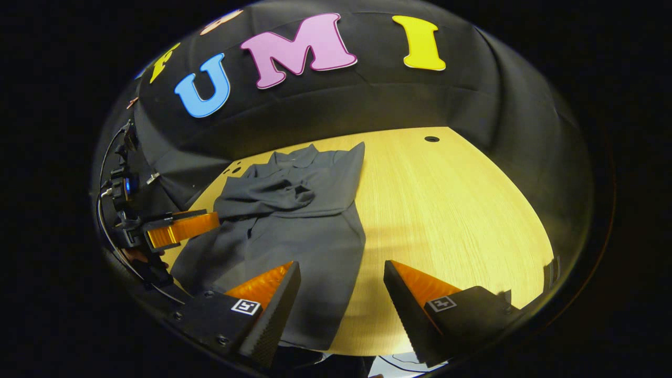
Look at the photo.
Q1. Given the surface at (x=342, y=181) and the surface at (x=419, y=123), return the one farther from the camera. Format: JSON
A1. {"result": "surface at (x=419, y=123)"}

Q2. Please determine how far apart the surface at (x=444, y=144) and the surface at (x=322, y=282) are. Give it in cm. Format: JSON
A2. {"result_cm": 56.0}

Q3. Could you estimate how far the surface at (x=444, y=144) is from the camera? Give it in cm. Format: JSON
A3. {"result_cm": 45.8}

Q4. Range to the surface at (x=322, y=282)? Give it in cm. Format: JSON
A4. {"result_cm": 21.4}

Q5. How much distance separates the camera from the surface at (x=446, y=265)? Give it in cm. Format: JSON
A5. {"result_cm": 18.5}

